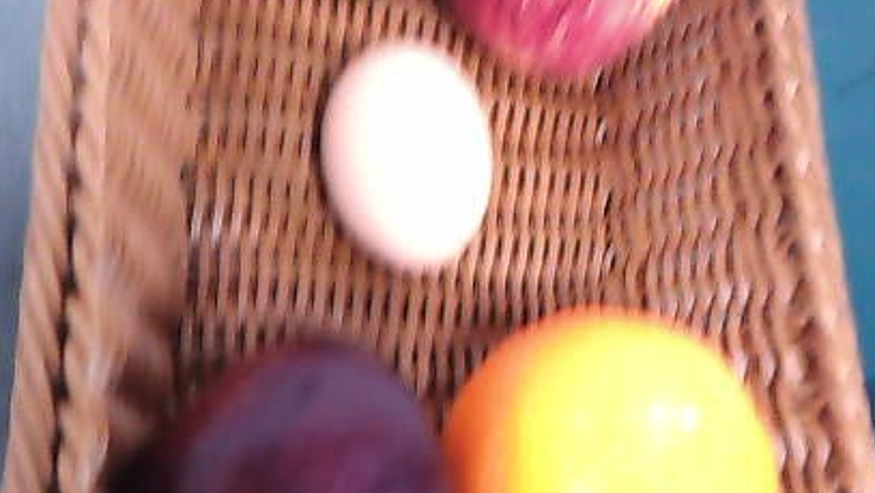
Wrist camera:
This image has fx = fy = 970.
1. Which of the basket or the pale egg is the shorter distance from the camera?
the basket
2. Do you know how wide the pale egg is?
44 millimeters
